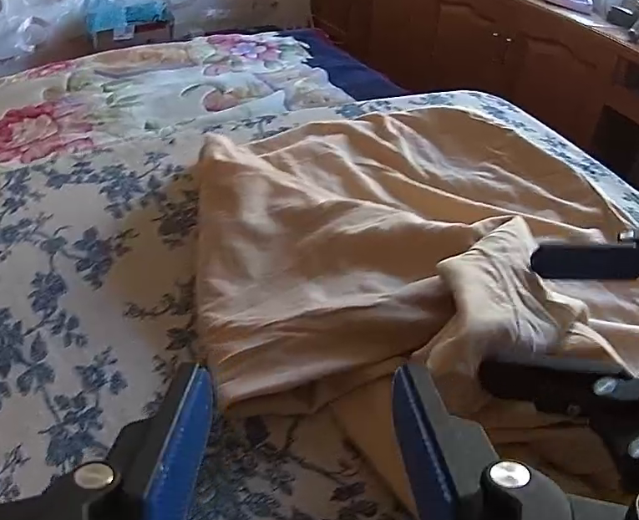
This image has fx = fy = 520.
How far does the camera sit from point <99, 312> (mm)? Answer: About 257 mm from the camera.
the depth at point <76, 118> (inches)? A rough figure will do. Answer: The depth is 39 in.
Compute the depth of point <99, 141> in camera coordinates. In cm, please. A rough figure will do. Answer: Roughly 93 cm.
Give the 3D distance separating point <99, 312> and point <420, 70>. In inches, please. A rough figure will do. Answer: They're about 69 in apart.
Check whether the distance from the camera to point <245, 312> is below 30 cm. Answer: Yes.
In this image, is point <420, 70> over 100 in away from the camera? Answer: No.
